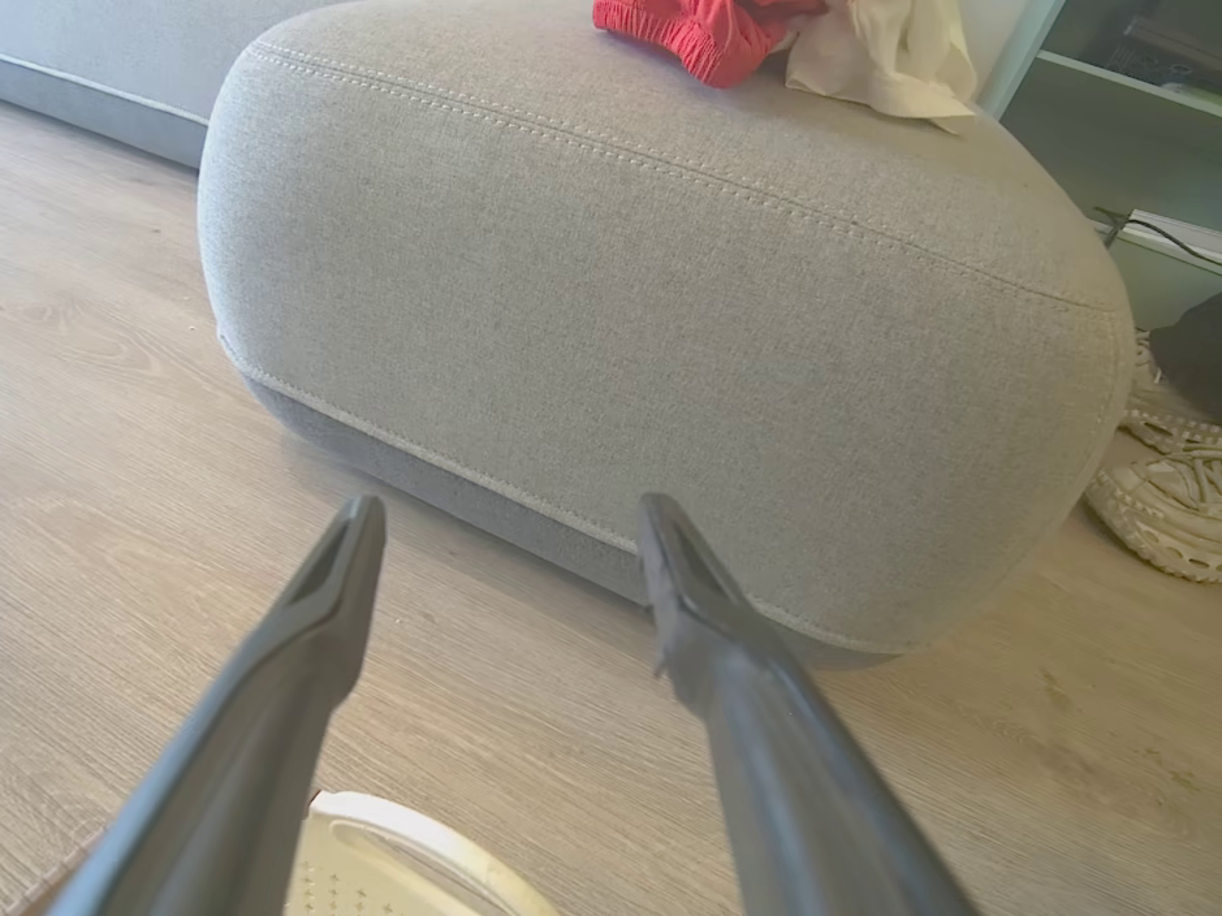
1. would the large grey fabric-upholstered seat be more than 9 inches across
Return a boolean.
true
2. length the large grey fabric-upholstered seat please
I'd say 21.2 inches.
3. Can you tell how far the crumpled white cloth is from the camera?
It's 13.2 inches away.
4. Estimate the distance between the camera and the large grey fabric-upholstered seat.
12.7 inches.
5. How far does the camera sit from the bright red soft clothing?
Maybe 12.6 inches.
